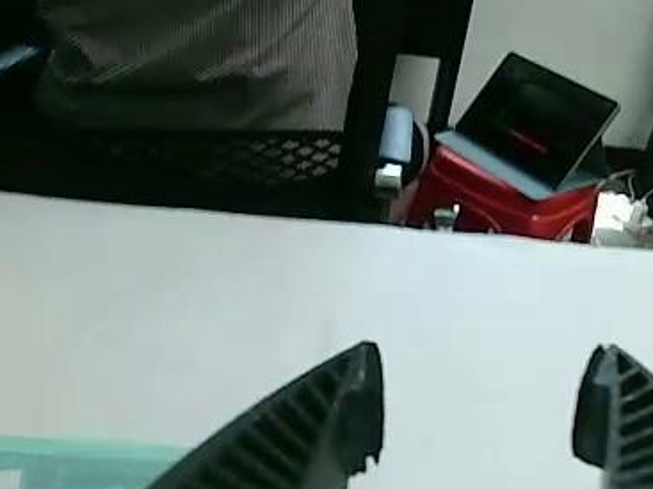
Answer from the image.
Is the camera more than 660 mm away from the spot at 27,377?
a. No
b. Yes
a.
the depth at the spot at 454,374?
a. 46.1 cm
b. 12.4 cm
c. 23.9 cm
a.
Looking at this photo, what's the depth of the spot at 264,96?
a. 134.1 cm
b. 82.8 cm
b.
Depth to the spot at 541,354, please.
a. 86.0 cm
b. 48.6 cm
b.
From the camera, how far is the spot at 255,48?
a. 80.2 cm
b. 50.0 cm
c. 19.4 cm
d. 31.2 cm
a.
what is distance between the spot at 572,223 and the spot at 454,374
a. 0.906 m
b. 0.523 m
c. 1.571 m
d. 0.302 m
a.
